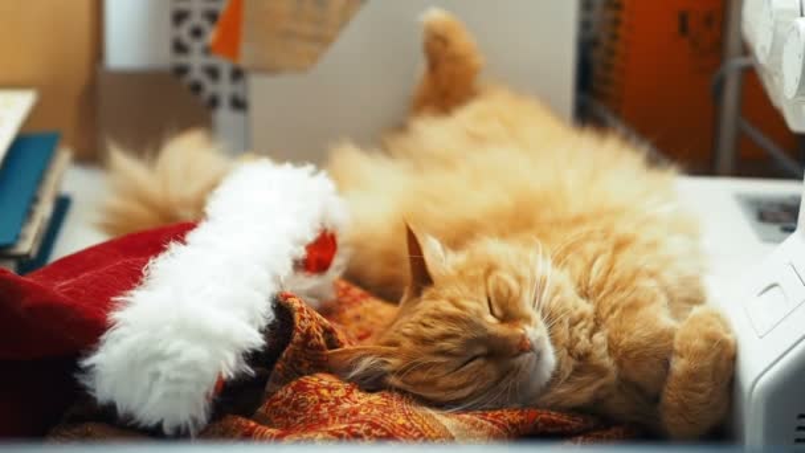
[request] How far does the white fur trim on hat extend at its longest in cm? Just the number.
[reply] 26.0
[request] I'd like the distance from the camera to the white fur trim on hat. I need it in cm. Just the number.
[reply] 118.7
